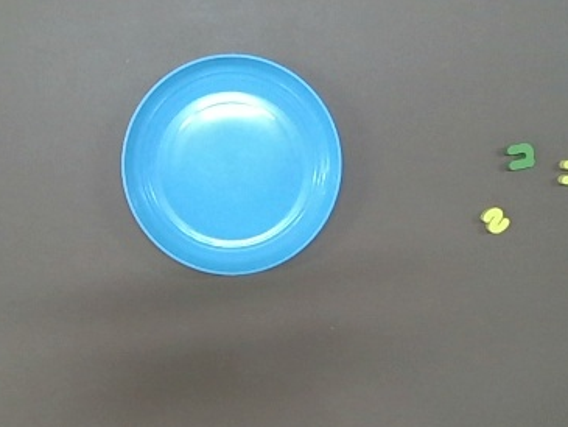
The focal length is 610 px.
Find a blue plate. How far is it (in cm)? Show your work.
Pixel: (232, 165)
Edges: (231, 55), (231, 275)
Apparent size = 275 - 55 = 220 px
Real size ≈ 19.8 cm
Depth = focal length * real size / apparent size = 610 * 19.8 / 220 = 54.9 cm
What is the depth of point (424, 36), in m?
0.55
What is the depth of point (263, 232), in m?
0.57
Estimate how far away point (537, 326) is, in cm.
59.1
